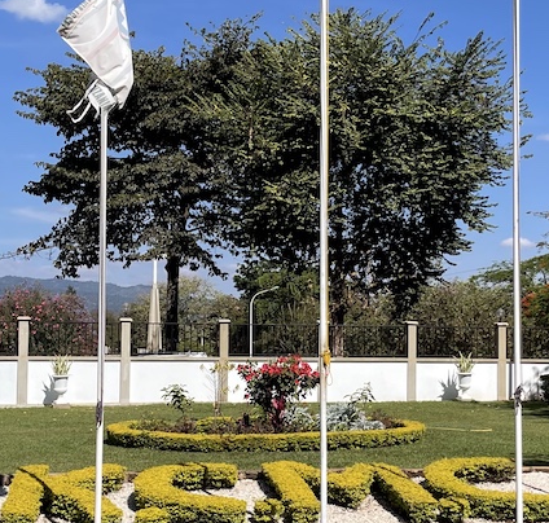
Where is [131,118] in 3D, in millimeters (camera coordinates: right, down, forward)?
(-4885, -4891, 35236)

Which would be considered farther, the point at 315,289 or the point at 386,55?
the point at 315,289

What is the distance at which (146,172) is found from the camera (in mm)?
34558

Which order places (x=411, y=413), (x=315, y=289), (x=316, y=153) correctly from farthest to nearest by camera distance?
1. (x=315, y=289)
2. (x=316, y=153)
3. (x=411, y=413)

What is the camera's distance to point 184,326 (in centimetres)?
2784

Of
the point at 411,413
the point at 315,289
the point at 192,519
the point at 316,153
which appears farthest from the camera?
the point at 315,289

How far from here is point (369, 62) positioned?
98.0 ft

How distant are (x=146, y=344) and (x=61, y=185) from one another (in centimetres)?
917

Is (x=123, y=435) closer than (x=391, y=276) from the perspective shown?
Yes

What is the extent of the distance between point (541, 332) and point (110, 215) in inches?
577

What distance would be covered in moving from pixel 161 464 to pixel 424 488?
13.5ft

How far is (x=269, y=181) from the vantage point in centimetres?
3059

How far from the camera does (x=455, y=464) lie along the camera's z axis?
503 inches

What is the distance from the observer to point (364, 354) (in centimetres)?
2892

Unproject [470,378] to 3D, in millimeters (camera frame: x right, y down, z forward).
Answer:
(5356, 3191, 28341)

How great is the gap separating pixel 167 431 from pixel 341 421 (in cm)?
291

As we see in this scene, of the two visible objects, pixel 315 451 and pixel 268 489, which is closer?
pixel 268 489

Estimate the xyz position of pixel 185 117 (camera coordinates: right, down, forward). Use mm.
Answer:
(-3015, -4913, 35054)

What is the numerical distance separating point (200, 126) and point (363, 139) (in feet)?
24.4

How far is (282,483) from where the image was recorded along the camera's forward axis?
11.5 meters

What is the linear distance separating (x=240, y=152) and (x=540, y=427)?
523 inches

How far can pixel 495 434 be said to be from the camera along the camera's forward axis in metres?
18.9

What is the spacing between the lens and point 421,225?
31.8 meters
